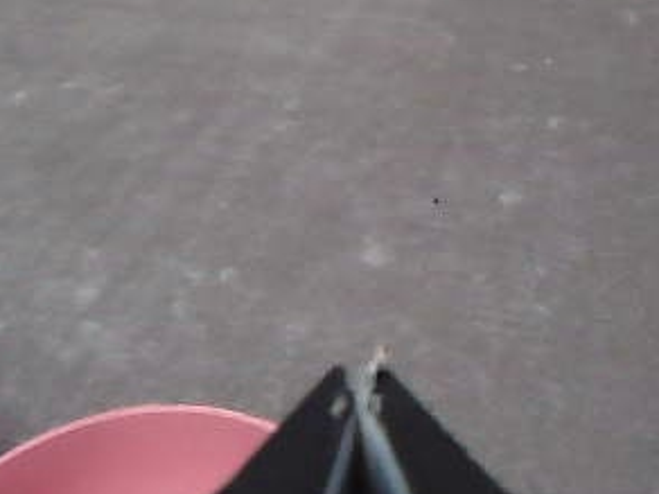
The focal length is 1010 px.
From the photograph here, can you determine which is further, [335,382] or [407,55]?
[407,55]

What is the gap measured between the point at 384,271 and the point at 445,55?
0.232m

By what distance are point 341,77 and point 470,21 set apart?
121mm

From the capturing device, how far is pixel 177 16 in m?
0.753

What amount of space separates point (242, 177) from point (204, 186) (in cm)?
2.3

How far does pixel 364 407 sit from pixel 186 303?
39.1 centimetres

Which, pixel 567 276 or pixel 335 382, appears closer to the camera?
pixel 335 382

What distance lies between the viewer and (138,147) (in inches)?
24.19

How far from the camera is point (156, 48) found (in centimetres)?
71.2

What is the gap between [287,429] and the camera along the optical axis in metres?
0.110

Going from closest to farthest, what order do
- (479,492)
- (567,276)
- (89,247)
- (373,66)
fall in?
(479,492)
(567,276)
(89,247)
(373,66)

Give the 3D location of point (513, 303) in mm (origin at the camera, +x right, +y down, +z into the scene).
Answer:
(88, 27, 488)

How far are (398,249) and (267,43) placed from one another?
24.8 cm

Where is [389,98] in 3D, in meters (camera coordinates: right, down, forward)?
(0.038, -0.096, 0.647)

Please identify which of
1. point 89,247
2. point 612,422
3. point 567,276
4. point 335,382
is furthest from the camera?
point 89,247

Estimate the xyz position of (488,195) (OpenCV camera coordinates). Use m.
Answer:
(0.088, -0.029, 0.559)

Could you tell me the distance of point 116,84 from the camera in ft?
2.218

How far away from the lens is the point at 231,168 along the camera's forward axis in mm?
592

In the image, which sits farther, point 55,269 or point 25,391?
point 55,269

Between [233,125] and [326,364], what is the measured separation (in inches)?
8.53

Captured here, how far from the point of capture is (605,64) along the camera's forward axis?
0.664 metres

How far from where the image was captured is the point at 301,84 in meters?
0.665

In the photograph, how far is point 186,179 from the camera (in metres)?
0.586
